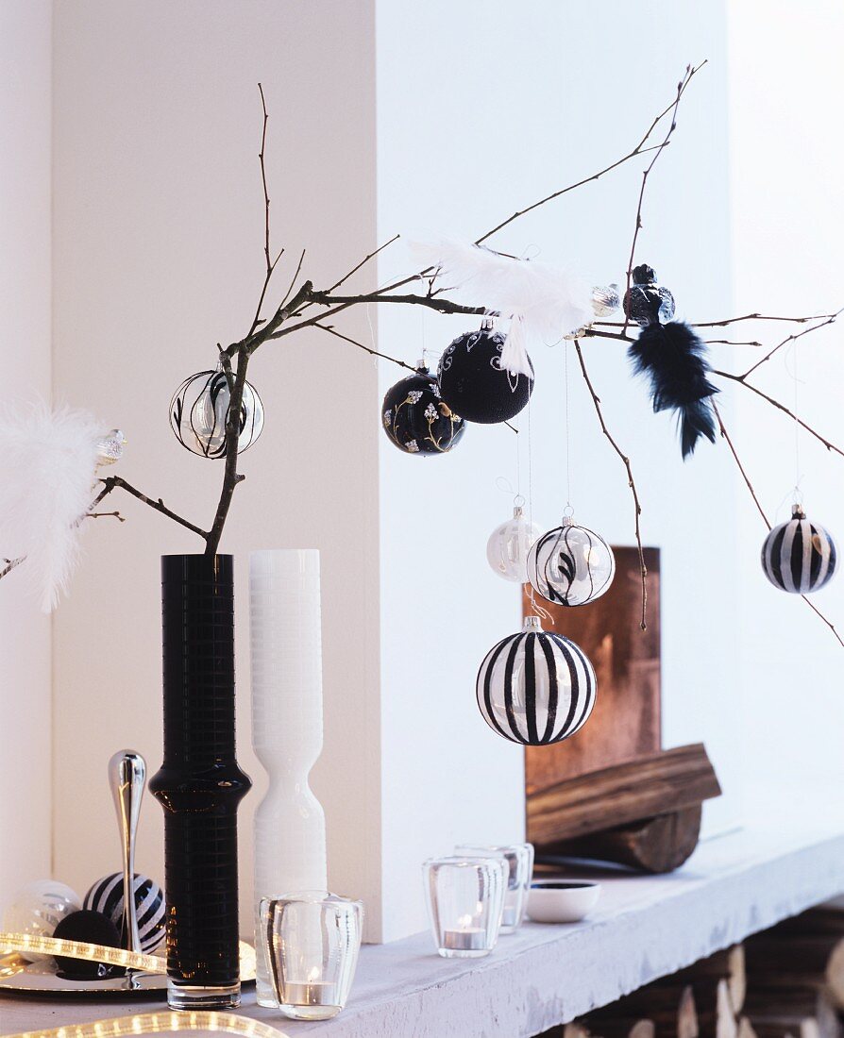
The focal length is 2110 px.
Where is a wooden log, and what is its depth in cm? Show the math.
Pixel: (621, 795)
Edge pixels: (528, 822), (710, 768)
Apparent size = √((710 − 528)² + (822 − 768)²) = 190 px
True size ≈ 19.4 cm
Depth = focal length × true size / apparent size = 2110 × 19.4 / 190 = 215.4 cm
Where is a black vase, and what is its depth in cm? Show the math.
Pixel: (199, 782)
Edge pixels: (196, 556), (202, 1007)
Apparent size = √((202 − 196)² + (1007 − 556)²) = 451 px
True size ≈ 30.8 cm
Depth = focal length × true size / apparent size = 2110 × 30.8 / 451 = 144.1 cm
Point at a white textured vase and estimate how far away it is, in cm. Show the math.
Pixel: (287, 728)
Edge pixels: (274, 1003), (287, 548)
Apparent size = √((287 − 274)² + (1003 − 548)²) = 455 px
True size ≈ 32.2 cm
Depth = focal length × true size / apparent size = 2110 × 32.2 / 455 = 149.3 cm
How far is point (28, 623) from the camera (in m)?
1.940
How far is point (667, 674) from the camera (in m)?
2.401
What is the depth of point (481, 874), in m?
1.651
